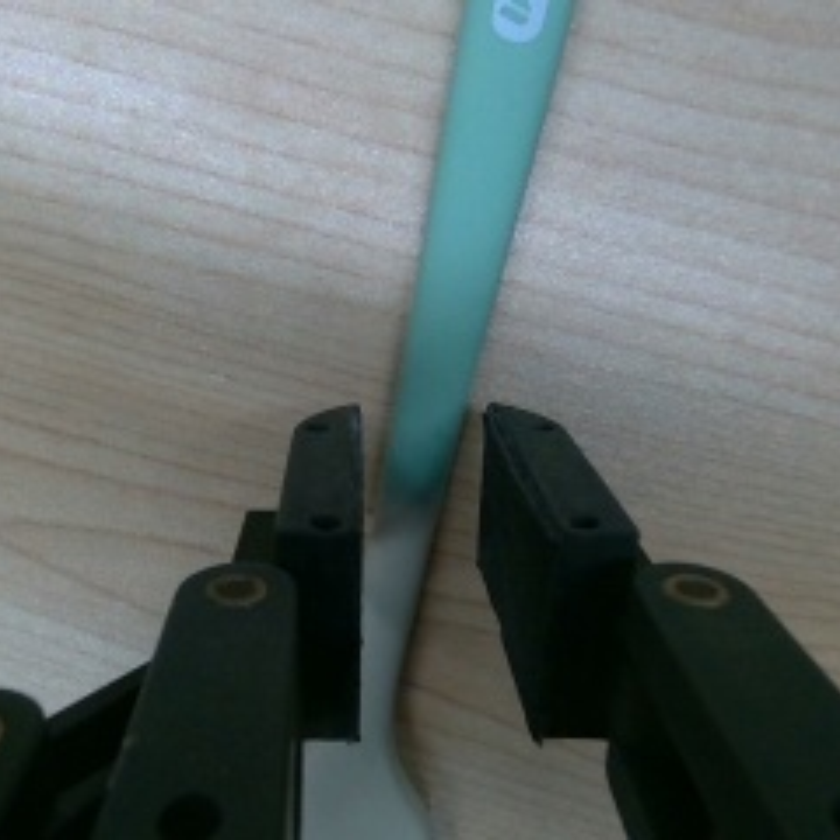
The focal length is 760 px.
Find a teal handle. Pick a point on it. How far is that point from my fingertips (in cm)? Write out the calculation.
Where the fingertips would meet: pixel (419, 463), depth ≈ 11.2 cm
Teal handle: pixel (446, 362), depth ≈ 11.1 cm
Ahead = object depth − fingertip depth = 11.1 − 11.2 = -0.1 cm
Right of the fingertips ≈ 0.4 cm
Down from the fingertips ≈ -1.5 cm
Straight-line distance = √(ahead² + right² + down²) = √((-0.1)² + 0.4² + (-1.5)²) = 1.6 cm
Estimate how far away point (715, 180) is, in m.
0.110
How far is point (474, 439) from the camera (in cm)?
11.5
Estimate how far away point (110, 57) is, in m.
0.111
